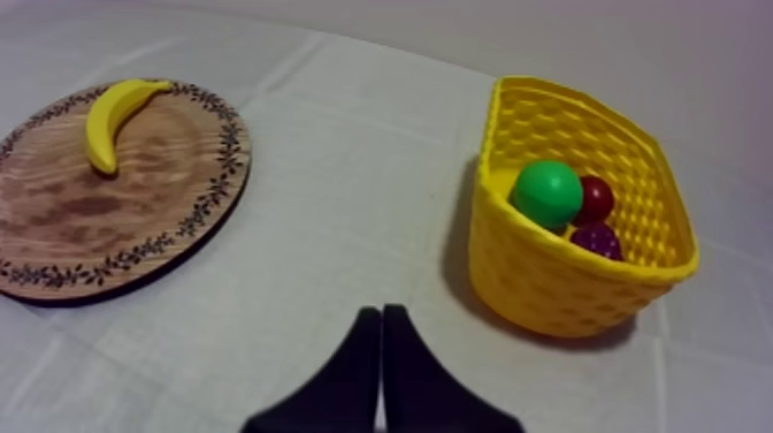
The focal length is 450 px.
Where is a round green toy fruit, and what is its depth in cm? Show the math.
Position in the image: (545, 195)
Edge pixels: (521, 172), (577, 212)
Apparent span = √((577 - 521)² + (212 - 172)²) = 69 px
True span ≈ 6.0 cm
Depth = focal length · true span / apparent span = 450 · 6.0 / 69 = 39.1 cm
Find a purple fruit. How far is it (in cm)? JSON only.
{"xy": [594, 236], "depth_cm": 34.4}
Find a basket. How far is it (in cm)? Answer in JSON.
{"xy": [567, 291], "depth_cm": 26.4}
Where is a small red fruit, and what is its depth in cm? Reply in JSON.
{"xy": [594, 212], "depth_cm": 39.3}
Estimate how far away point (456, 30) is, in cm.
58.3
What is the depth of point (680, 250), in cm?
28.8
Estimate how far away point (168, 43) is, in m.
0.535
